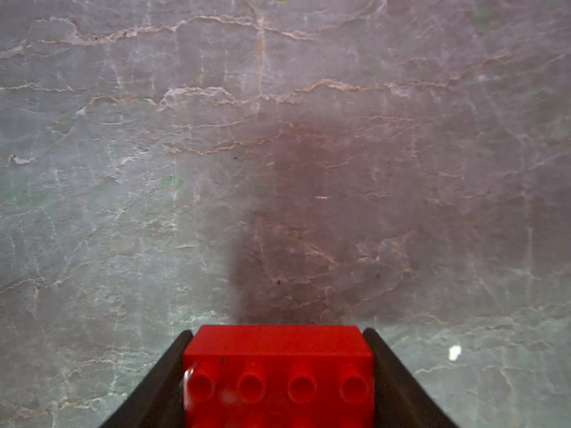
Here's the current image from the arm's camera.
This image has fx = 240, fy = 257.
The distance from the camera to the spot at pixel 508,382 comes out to 12 cm.
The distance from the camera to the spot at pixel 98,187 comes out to 13 cm.
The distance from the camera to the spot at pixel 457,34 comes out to 13 cm.
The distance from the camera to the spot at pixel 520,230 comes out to 13 cm.
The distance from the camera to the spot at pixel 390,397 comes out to 7 cm.
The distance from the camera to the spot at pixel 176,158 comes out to 13 cm.
